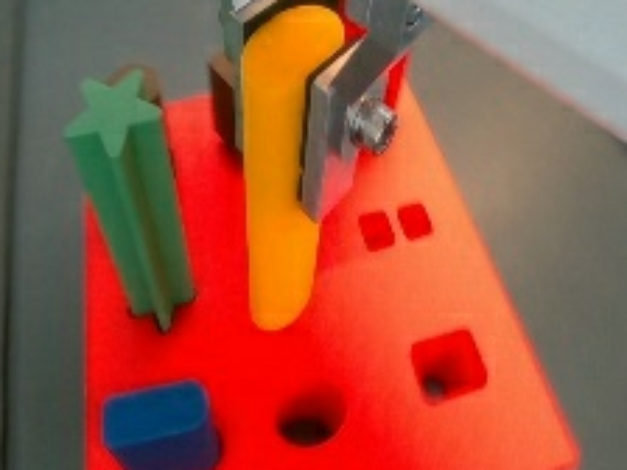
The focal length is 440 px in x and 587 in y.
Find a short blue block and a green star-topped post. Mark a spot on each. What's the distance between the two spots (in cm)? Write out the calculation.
Short blue block: at (160, 432), depth: about 16.1 cm
Green star-topped post: at (132, 197), depth: about 16.8 cm
Gap in the image plane: about 6.7 cm
Depth gap = 16.8 - 16.1 = 0.7 cm
Total distance = sqrt(gap in the image plane^2 + depth gap^2) = sqrt(6.7^2 + 0.7^2) = 6.7 cm
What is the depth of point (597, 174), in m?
0.350
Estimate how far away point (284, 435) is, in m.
0.241
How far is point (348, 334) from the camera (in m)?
0.234
